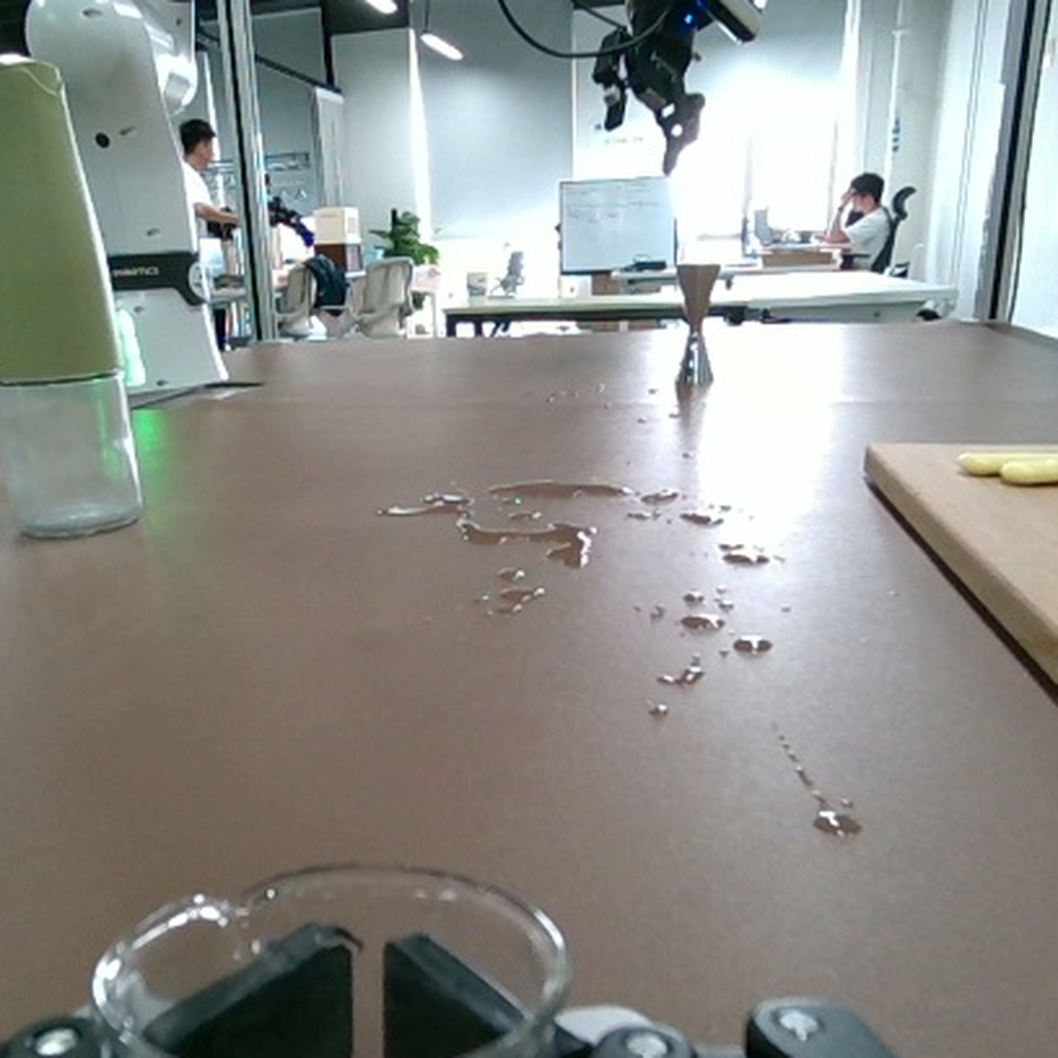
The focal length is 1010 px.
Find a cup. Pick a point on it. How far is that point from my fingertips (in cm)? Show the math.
Where the fingertips would meet: pixel (379, 956), depth ≈ 16.4 cm
Cup: pixel (330, 1038), depth ≈ 13.2 cm
Forward = object depth − fingertip depth = 13.2 − 16.4 = -3.2 cm
Right of the fingertips ≈ -0.4 cm
Down from the fingertips ≈ -0.1 cm
Distance = √(forward² + right² + down²) = √((-3.2)² + (-0.4)² + (-0.1)²) = 3.2 cm
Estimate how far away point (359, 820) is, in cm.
25.7
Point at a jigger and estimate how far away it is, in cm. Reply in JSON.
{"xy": [693, 276], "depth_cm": 102.4}
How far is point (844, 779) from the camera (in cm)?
26.4
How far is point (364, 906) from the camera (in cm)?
15.6
